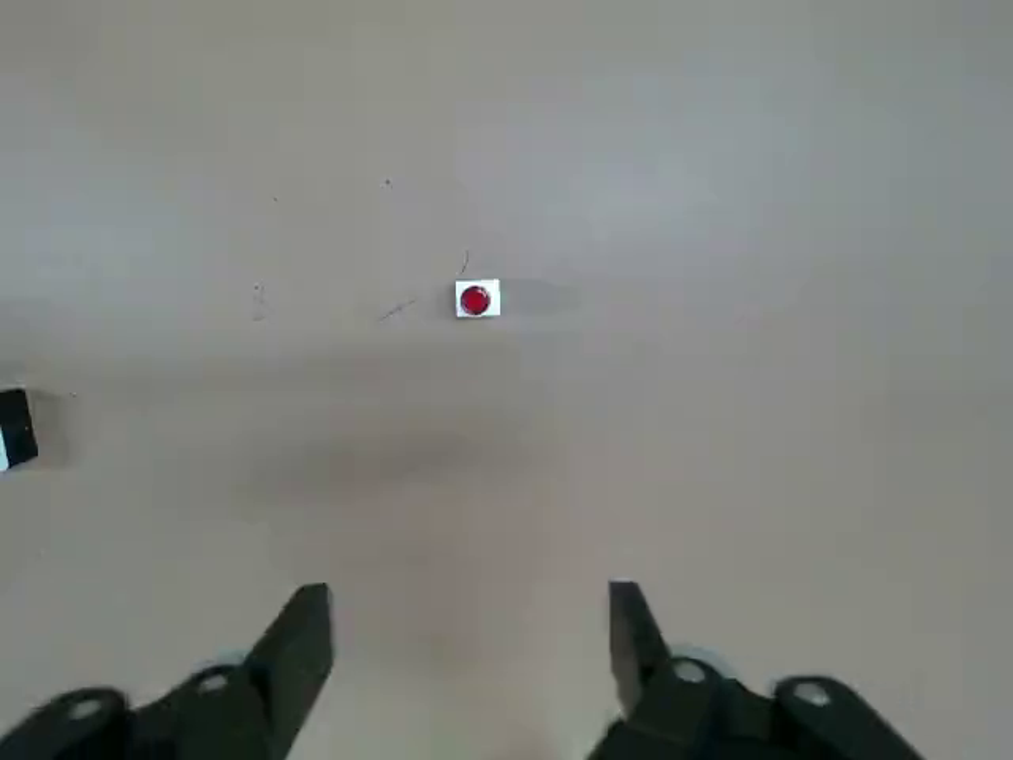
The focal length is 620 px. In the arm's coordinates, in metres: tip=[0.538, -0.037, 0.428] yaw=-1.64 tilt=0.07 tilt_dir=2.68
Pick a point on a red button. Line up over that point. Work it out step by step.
Red button: pixel (477, 300)
Where the gripper would land: (512, 359)
Error right in the image ≈ -0.027 m
Error up in the image ≈ 0.059 m
Image right, in the arm's axes = (cos(yaw), sin(yaw)) = (cos(-1.64), sin(-1.64)) = (-0.069, -0.998)
Image up, in the arm's axes = (-sin(yaw), cos(yaw)) = (0.998, -0.069)
Move = error right · image right + error up · image up = -0.027 · (-0.069, -0.998) + 0.059 · (0.998, -0.069) = (0.061, 0.023) m
Target = tip + move = (0.538, -0.037) + (0.061, 0.023) = (0.599, -0.014) m
Distance to move = √(0.061² + 0.023²) = 0.065 m
Lined up before moving (within 0.02 m)? 0.065 ≥ 0.02, so no
